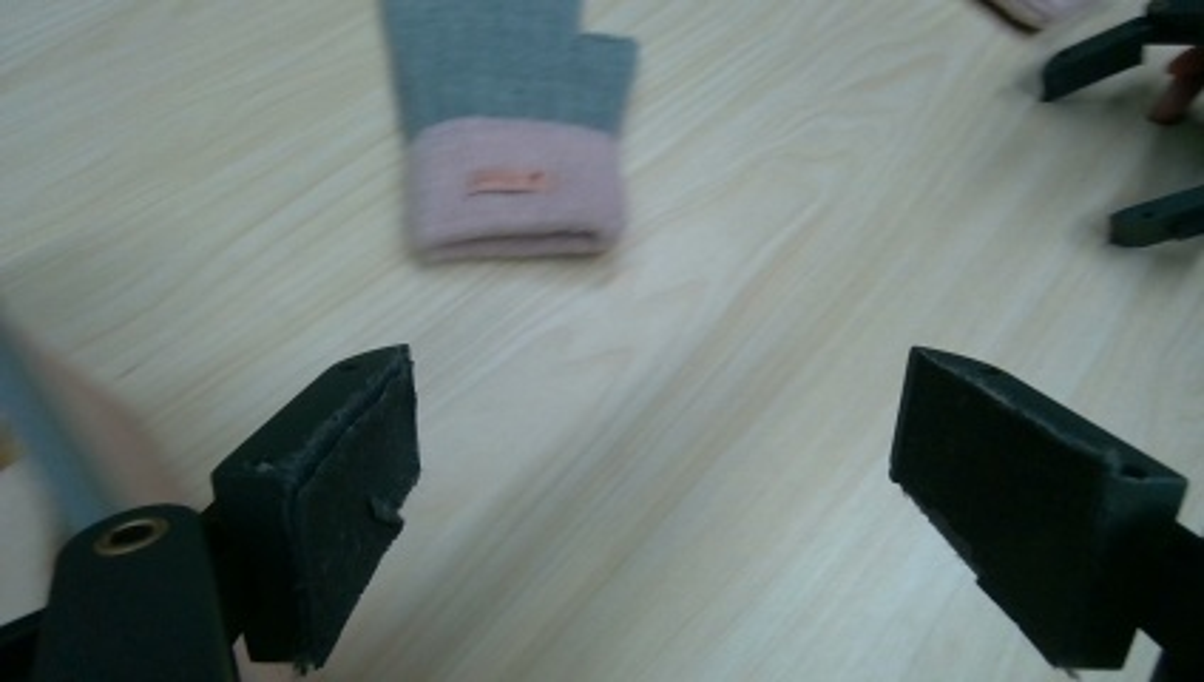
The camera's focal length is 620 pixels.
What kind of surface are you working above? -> A pale wood-grain surface
The length of the pink cuff at [509, 129] is what (cm)? Leave out the unit. -> 7.8
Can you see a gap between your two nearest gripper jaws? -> Yes, the two jaws are held apart.
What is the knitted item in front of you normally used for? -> Keeping a hand warm
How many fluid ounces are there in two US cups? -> There are 16 US fluid ounces in two US cups.
